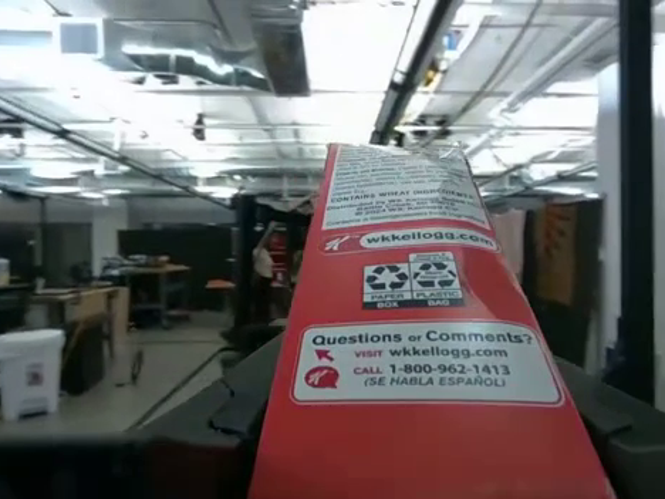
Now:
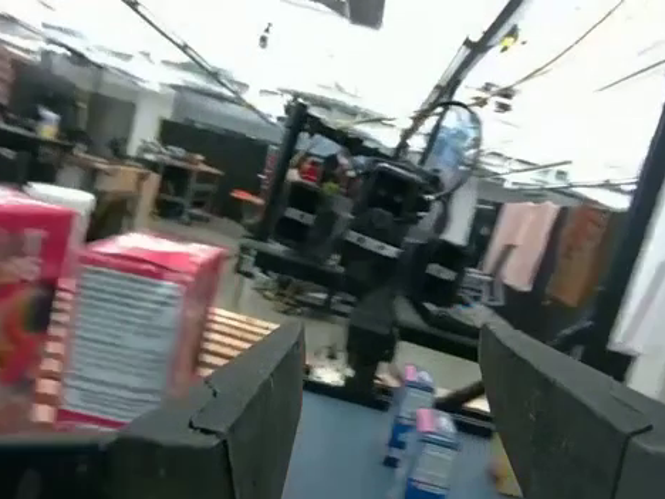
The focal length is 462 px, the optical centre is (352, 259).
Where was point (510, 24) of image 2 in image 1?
[429, 59]
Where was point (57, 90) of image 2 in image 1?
[2, 235]
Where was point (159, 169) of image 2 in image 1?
[126, 282]
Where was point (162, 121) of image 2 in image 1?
[120, 233]
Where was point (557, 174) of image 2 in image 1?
[512, 179]
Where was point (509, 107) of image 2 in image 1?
[449, 132]
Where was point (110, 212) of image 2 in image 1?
[85, 340]
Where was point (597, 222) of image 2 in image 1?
[564, 216]
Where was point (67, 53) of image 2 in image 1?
[7, 193]
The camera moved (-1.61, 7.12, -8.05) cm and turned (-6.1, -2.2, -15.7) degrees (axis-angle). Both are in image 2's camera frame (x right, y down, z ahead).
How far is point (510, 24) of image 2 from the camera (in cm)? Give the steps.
In image 1: (429, 59)
Lens distortion: small
Without the rotation = (429, 59) rotated by (6.1, 2.2, 15.7) degrees = (513, 29)
Disparity in y = 29 - 24 = 5 px, too small to triangulate
Estimated depth ~ 271.4 cm
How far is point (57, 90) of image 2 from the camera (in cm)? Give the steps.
In image 1: (2, 235)
Lens distortion: small
Without the rotation = (2, 235) rotated by (6.1, 2.2, 15.7) degrees = (48, 96)
Disparity in x = 48 - 57 = -9 px, too small to triangulate
Estimated depth ~ 351.4 cm
